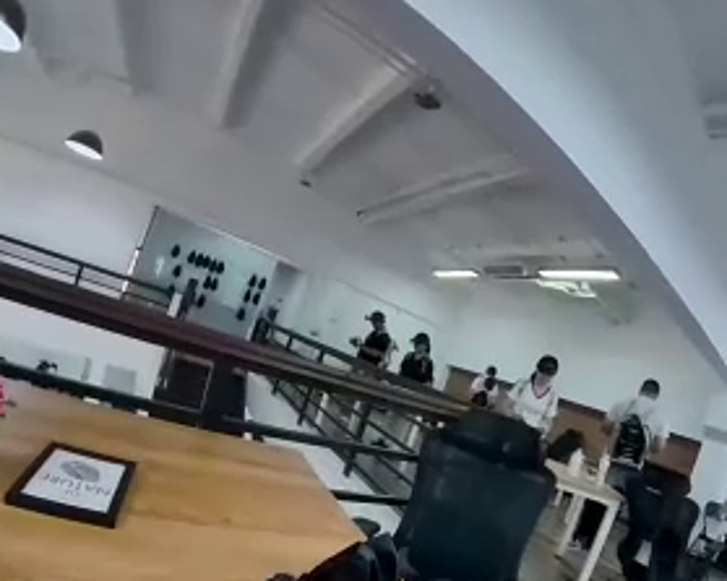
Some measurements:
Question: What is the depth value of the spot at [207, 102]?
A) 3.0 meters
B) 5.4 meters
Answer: B)

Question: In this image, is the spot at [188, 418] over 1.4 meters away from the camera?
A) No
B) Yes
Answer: A)

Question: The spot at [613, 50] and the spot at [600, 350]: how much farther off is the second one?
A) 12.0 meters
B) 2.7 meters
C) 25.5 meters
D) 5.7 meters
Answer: B)

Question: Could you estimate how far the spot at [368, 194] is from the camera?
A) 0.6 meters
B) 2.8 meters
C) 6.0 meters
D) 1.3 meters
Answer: C)

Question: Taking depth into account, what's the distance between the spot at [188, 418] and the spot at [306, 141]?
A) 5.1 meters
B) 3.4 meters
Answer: A)

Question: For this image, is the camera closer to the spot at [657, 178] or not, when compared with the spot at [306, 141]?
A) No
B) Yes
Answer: B)

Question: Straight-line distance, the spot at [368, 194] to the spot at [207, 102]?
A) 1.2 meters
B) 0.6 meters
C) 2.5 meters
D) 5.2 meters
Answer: C)

